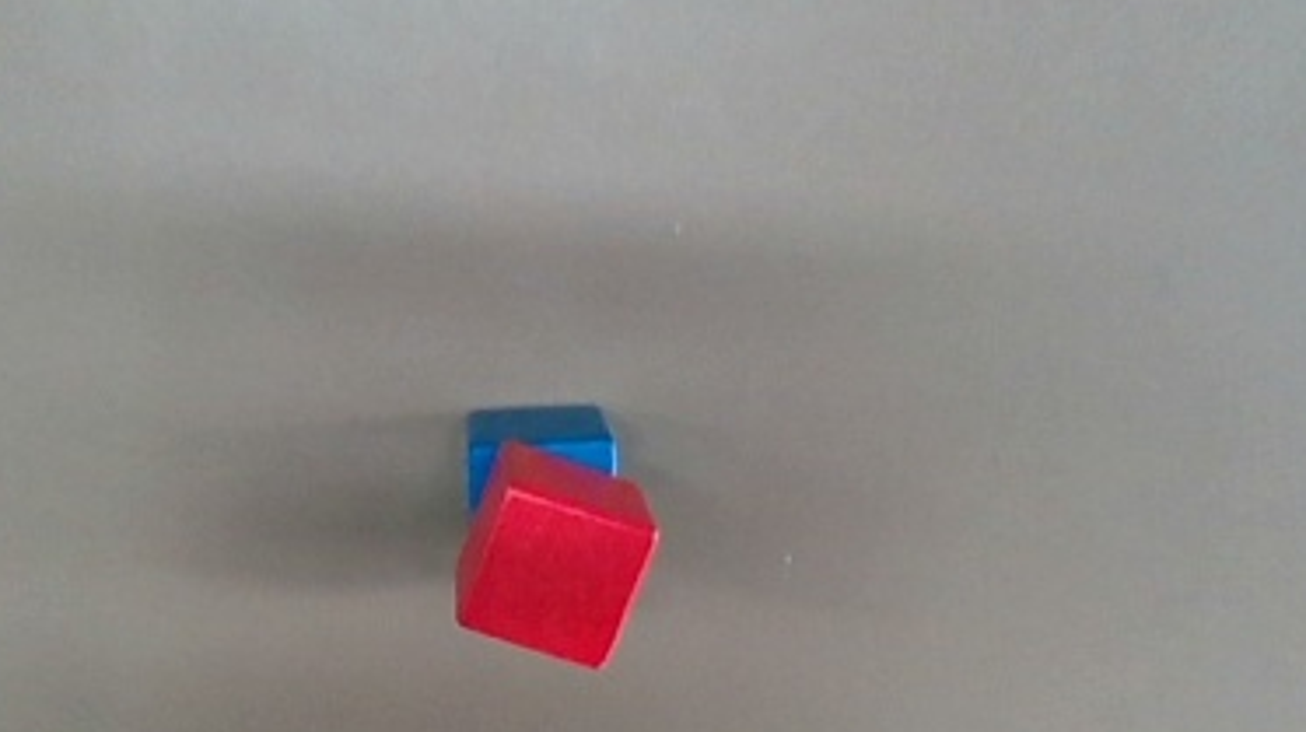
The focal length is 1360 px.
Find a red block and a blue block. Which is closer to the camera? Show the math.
Red block: at (561, 541), depth ≈ 40.6 cm
Blue block: at (568, 432), depth ≈ 47.1 cm
Compare the depths: 40.6 < 47.1
Closer: red block
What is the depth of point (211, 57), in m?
0.453
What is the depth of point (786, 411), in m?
0.499
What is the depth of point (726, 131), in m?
0.468
